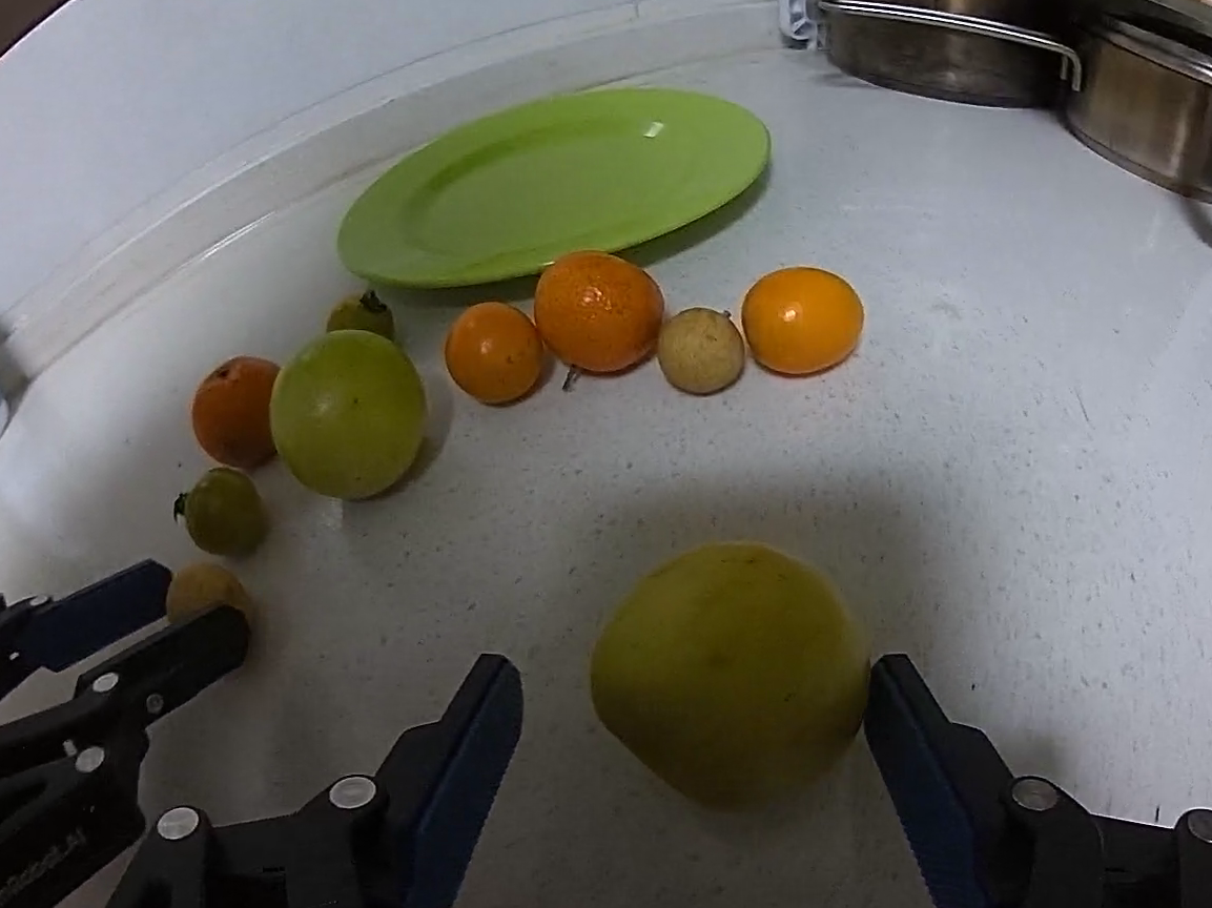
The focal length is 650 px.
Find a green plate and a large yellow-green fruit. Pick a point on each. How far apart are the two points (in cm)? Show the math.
Green plate: at (528, 185), depth ~ 30.1 cm
Large yellow-green fruit: at (733, 668), depth ~ 9.3 cm
Difference across the image ~ 20.4 cm
Depth difference = 30.1 - 9.3 = 20.8 cm
Distance = sqrt(difference across the image**2 + depth difference**2) = sqrt(20.4**2 + 20.8**2) = 29.1 cm
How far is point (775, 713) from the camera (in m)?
0.09
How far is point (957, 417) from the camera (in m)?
0.18
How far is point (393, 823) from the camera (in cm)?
6.5
